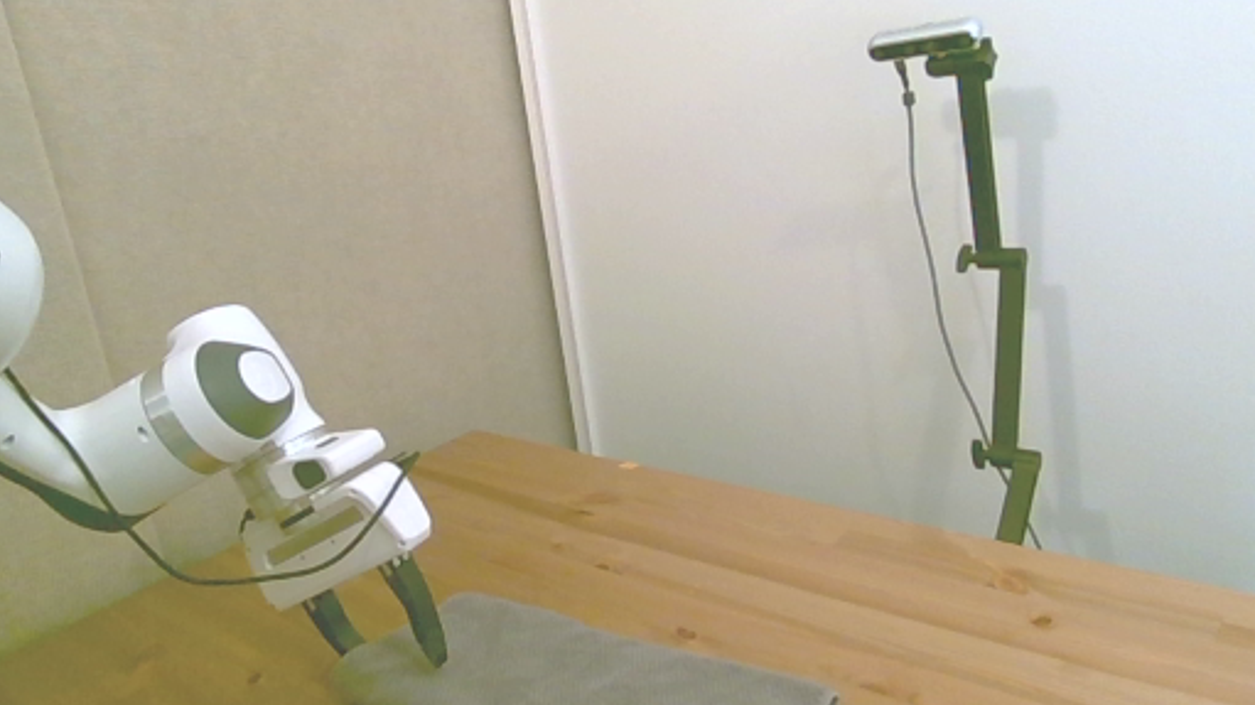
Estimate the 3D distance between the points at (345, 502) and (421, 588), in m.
0.10
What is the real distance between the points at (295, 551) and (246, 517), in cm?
7.2
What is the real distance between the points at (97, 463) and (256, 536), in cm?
18.4
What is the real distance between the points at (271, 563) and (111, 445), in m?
0.20
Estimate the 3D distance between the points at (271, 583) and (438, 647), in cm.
17.1
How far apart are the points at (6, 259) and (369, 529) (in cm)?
34.9
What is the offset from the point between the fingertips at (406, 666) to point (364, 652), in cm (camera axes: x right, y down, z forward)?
-4.2, -0.5, 2.2
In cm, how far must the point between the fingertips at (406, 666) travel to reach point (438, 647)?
4.8
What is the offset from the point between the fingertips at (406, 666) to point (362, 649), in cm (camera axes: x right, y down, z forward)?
-4.4, -0.8, 2.1
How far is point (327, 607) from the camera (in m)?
0.85
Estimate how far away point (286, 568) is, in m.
0.85
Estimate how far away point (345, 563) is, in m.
0.81
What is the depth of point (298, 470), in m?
0.78
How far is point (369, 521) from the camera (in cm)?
78.2
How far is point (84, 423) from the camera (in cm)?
71.4
